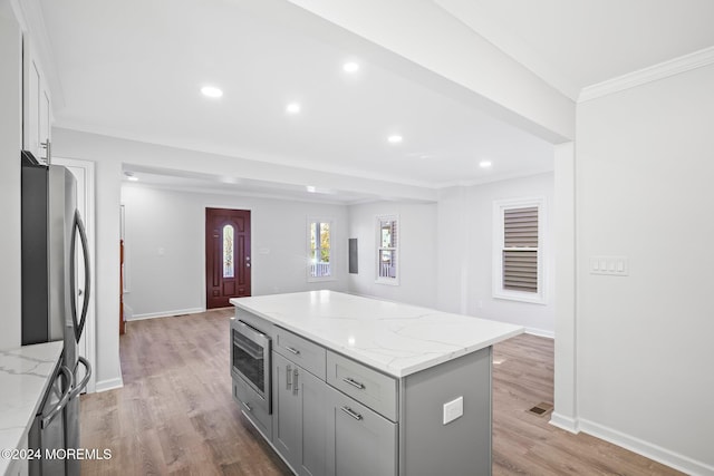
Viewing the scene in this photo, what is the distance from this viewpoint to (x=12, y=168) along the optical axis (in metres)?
1.35

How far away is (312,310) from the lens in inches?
92.3

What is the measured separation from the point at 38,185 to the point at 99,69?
1182mm

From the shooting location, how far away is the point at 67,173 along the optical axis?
63.4 inches

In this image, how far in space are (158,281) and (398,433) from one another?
610 cm

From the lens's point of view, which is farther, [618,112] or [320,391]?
[618,112]

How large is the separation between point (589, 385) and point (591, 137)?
174 centimetres

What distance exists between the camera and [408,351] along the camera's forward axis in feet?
4.86

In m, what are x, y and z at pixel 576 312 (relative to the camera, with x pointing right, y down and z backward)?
(1.58, 0.54, -2.55)

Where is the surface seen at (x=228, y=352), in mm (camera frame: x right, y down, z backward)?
(-1566, 1396, -4293)

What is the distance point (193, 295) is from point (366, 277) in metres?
3.67

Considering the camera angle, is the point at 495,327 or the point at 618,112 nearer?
the point at 495,327

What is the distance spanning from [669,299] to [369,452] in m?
2.04

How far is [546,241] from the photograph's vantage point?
5043mm

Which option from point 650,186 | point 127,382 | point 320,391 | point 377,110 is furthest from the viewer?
point 127,382

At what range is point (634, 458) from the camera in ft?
7.20

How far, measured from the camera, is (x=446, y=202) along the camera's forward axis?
632 centimetres

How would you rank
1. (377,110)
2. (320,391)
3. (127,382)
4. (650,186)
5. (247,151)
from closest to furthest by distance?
1. (320,391)
2. (650,186)
3. (377,110)
4. (127,382)
5. (247,151)

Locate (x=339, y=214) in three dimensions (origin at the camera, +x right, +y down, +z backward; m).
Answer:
(-0.42, -0.57, -8.66)

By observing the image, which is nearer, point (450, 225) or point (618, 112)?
point (618, 112)

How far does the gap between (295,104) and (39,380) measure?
226cm

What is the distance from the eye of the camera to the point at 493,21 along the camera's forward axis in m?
1.74

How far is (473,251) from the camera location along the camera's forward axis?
603 centimetres
